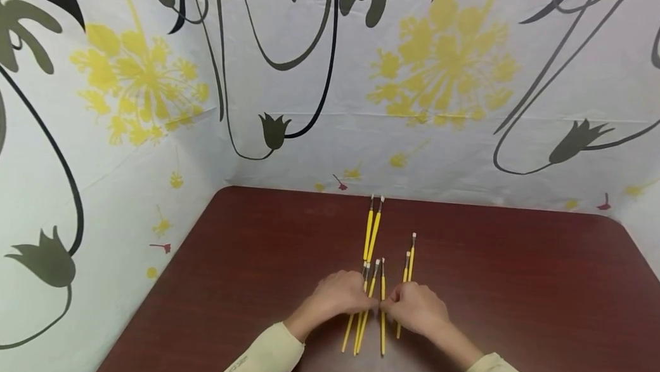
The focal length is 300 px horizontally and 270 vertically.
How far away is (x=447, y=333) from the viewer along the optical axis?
43.2 cm

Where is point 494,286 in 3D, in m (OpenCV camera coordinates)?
(0.322, 0.218, 0.592)

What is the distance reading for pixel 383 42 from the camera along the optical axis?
506mm

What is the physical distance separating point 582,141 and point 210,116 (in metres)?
0.76

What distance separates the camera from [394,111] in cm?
59.9

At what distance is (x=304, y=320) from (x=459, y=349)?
0.735 feet

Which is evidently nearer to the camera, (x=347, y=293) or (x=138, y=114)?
(x=347, y=293)

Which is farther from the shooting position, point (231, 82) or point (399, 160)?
point (399, 160)

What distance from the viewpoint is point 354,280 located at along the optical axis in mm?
527

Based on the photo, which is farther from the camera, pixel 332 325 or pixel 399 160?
pixel 399 160

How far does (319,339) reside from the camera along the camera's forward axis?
1.755ft

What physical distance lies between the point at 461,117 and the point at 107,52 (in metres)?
0.63

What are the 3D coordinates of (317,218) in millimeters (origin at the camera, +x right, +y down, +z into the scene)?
(-33, 90, 762)

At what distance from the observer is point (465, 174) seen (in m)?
0.69

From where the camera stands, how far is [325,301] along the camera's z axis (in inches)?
18.64

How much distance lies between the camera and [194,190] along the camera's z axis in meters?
0.75

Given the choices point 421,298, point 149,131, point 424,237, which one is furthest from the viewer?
point 424,237

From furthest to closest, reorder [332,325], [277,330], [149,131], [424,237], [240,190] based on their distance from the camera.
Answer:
[240,190] → [424,237] → [149,131] → [332,325] → [277,330]

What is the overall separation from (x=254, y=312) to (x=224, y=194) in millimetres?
390

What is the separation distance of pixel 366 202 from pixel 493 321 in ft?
1.27

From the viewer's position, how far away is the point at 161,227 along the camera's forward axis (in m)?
0.65

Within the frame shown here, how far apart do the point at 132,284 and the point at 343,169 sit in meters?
0.52

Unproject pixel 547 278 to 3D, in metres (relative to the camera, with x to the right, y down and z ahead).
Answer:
(0.422, 0.200, 0.588)
